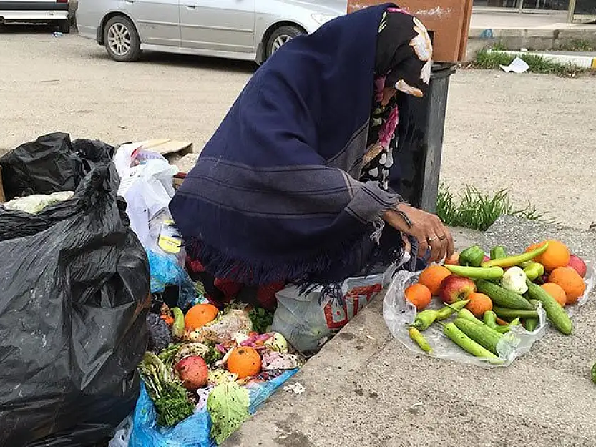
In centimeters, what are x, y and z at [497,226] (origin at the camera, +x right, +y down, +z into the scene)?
(105, 2, 353)

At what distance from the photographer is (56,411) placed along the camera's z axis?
1855mm

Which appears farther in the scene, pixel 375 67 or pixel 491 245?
pixel 491 245

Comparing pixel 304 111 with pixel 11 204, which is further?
pixel 11 204

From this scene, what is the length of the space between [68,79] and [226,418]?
25.0 feet

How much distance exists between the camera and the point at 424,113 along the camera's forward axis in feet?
9.91

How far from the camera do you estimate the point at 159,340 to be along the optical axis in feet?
8.30

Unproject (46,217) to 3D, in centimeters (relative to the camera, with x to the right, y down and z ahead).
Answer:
(-87, -2, 224)

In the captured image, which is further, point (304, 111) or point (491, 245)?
point (491, 245)

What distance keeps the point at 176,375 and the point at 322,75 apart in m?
1.21

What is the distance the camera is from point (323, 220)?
2.24m

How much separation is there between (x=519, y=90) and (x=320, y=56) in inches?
269

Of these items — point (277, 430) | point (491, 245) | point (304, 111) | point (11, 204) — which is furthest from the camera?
point (491, 245)

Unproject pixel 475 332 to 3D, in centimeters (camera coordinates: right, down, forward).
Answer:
(63, 39, 236)

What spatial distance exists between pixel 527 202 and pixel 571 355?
2.30 meters

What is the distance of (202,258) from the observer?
2504 millimetres

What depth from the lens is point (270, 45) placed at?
8.96 metres

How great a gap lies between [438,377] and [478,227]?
71.3 inches

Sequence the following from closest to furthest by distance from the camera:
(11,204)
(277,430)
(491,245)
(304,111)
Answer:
(277,430) < (304,111) < (11,204) < (491,245)

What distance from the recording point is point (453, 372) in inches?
88.5

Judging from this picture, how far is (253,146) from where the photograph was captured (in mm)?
2261

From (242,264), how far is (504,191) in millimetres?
2846

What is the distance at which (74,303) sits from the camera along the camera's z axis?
2.02m
